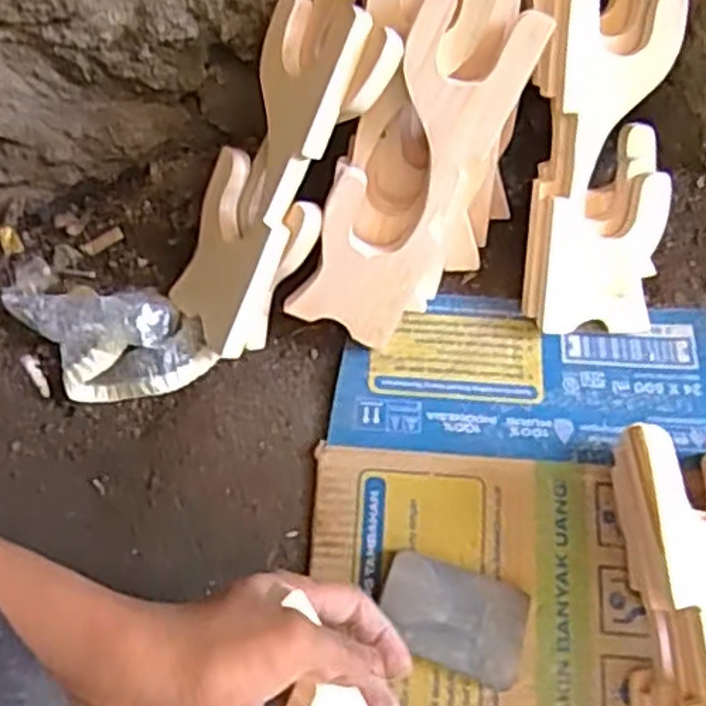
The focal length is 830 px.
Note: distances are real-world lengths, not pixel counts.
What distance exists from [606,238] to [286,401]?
0.23 meters

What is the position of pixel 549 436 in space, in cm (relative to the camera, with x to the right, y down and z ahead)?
(12.3, 5.1, 52.3)

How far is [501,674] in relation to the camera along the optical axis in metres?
0.47

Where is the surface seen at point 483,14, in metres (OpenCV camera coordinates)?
(0.071, -0.184, 0.437)

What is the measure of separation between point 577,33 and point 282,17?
176mm

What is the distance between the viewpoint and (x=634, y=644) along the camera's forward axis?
0.49m

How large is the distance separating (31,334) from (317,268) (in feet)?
0.66

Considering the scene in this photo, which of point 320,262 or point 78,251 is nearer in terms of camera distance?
point 320,262

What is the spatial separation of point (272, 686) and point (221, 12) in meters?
0.38

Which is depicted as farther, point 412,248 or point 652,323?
point 652,323

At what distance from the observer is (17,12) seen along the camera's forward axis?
0.47m

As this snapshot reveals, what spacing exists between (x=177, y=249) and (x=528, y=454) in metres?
0.27

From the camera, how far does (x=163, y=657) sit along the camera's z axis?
1.045ft

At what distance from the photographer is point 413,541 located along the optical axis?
50.1 centimetres

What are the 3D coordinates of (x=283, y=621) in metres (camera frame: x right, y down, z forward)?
(-0.028, 0.107, 0.342)

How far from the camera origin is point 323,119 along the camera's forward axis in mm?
454

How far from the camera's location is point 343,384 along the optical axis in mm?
535

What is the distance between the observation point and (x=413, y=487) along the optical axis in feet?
1.67

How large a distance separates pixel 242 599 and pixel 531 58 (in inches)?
12.15

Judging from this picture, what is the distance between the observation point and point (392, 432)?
52.2 centimetres
